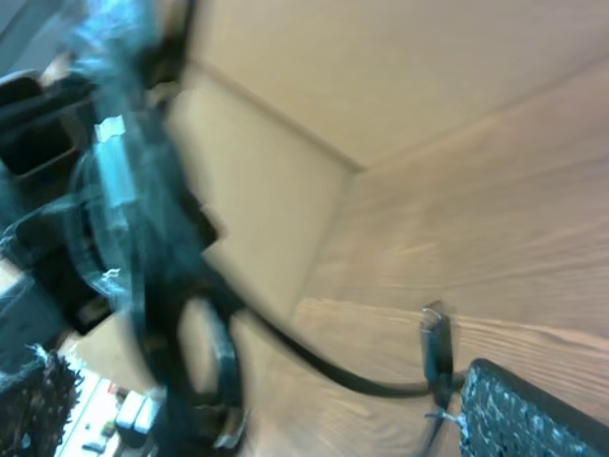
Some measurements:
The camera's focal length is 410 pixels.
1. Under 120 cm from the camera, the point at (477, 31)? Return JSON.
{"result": true}
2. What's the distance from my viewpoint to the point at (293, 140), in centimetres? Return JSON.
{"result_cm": 112.1}
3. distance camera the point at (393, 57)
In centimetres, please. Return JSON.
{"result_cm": 72.3}
